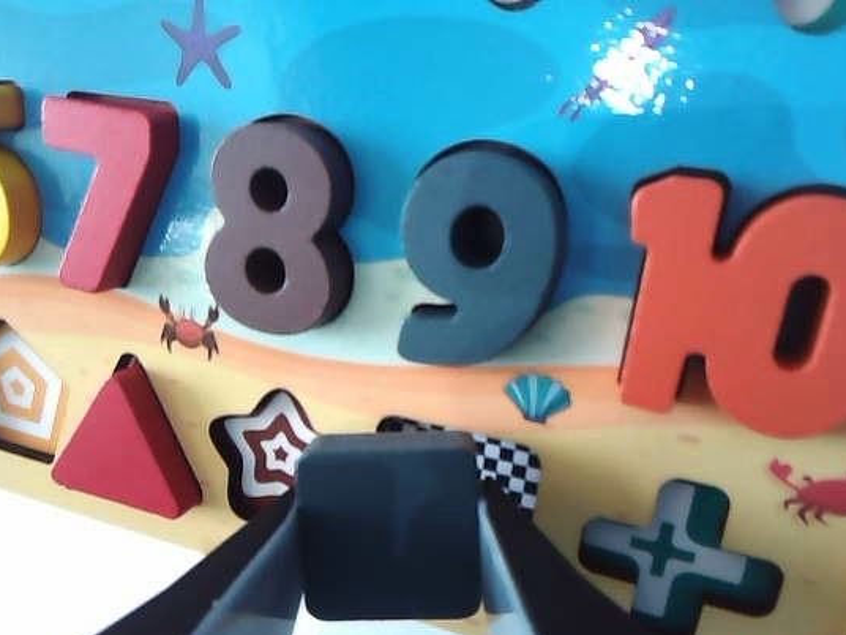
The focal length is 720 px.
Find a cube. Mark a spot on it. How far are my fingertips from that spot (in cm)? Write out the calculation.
Where the fingertips would meet: at (390, 504), depth ≈ 13.7 cm
Cube: at (390, 526), depth ≈ 12.5 cm
Forward = object depth - fingertip depth = 12.5 - 13.7 = -1.2 cm
Right of the fingertips ≈ 0.1 cm
Down from the fingertips ≈ 0.2 cm
Total distance = √(forward² + right² + down²) = √((-1.2)² + 0.1² + 0.2²) = 1.2 cm
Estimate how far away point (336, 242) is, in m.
0.134
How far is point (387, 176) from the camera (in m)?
0.129
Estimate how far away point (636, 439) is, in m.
0.129
